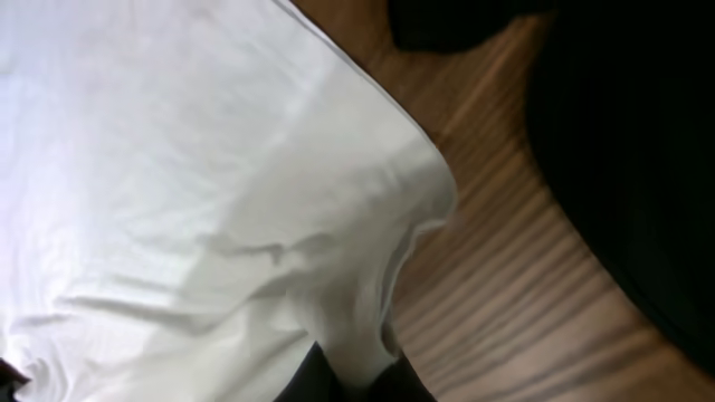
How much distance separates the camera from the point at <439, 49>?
around 15.1 centimeters
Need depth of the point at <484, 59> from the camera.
around 15.3 centimeters
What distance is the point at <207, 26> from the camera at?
around 20.0 centimeters
